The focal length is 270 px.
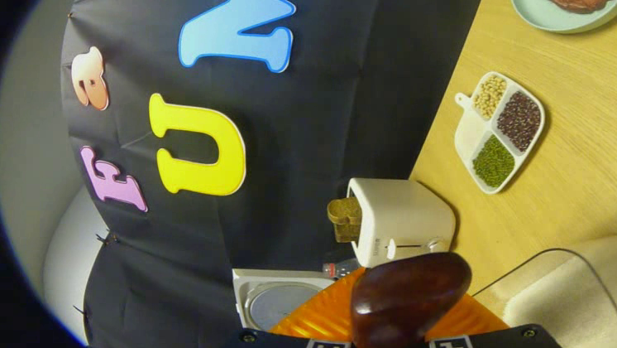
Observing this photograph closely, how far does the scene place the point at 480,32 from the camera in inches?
13.19

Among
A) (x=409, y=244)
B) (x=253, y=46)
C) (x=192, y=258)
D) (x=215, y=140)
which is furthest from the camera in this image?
(x=192, y=258)

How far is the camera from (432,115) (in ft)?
1.826

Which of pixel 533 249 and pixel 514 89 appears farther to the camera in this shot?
pixel 514 89

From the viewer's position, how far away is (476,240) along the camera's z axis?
334 mm

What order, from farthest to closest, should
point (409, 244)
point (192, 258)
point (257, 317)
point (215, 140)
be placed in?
1. point (192, 258)
2. point (215, 140)
3. point (257, 317)
4. point (409, 244)

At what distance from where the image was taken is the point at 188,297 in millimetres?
1027

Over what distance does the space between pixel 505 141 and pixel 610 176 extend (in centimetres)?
15.7

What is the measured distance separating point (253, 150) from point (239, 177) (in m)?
0.104

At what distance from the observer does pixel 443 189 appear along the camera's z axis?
1.506 feet

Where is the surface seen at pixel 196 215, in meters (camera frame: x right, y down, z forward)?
(-0.392, 0.161, 0.846)

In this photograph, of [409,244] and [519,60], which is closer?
[519,60]

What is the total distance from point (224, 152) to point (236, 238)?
34.6 cm

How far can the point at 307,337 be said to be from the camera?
0.258ft

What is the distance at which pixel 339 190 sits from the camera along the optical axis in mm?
714

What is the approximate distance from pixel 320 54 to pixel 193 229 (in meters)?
0.764

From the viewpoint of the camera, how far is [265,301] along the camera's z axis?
1.569 feet

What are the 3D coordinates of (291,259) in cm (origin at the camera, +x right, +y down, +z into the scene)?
(-7.1, 32.5, 86.2)

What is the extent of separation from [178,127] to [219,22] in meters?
0.328

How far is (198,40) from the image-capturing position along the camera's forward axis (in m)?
0.531

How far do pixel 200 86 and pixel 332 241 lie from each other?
0.627 m

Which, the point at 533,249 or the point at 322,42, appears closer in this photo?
the point at 533,249

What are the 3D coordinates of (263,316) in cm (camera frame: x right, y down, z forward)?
(-11.7, 33.0, 47.9)
